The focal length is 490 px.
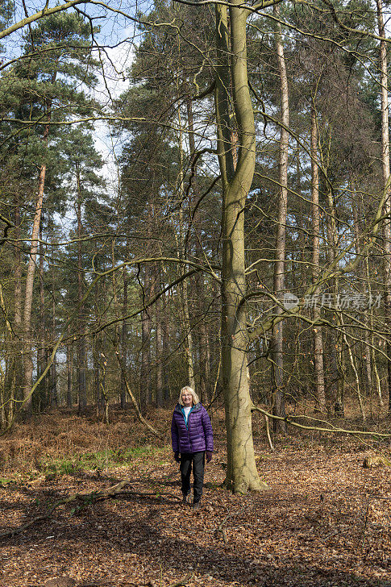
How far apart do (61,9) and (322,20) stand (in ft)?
13.2

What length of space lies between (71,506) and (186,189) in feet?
17.3

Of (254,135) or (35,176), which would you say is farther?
(35,176)

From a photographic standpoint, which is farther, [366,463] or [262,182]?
[262,182]

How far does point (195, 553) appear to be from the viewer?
5131mm

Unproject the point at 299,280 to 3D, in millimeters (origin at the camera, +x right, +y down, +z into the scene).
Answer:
(2700, -344, 12717)

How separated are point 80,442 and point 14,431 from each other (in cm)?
256

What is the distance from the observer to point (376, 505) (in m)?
5.78

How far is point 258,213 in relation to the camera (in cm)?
1275

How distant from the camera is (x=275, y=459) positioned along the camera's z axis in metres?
9.71

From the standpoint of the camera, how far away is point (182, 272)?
1169 cm

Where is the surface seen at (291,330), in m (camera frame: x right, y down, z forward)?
(2.63, 1.01, 13.39)

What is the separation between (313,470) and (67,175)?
20.0 meters

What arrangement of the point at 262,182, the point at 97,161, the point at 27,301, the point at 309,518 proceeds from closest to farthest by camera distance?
the point at 309,518 < the point at 262,182 < the point at 27,301 < the point at 97,161

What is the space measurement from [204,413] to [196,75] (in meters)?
5.43

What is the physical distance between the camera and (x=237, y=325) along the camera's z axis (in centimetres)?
708

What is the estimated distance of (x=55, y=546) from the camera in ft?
18.5

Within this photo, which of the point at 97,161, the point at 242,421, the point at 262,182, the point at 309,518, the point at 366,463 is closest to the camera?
the point at 309,518

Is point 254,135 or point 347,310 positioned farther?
point 254,135

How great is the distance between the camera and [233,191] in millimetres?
7360

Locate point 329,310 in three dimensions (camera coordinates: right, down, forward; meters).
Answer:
(1.55, 0.19, 5.66)

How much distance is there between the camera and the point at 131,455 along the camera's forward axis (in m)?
11.5

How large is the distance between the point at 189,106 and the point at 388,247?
6741mm
